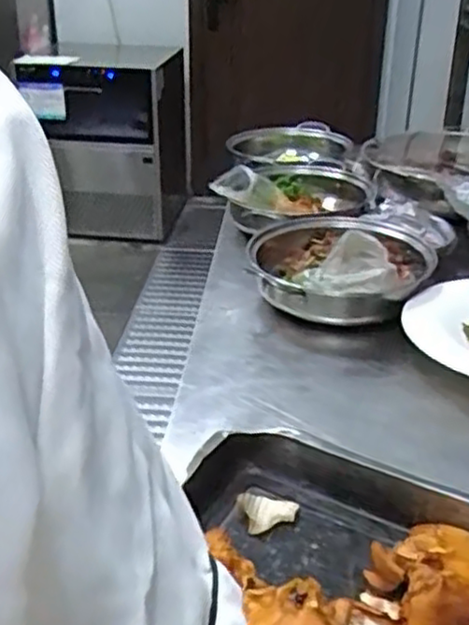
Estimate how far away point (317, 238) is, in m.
1.045
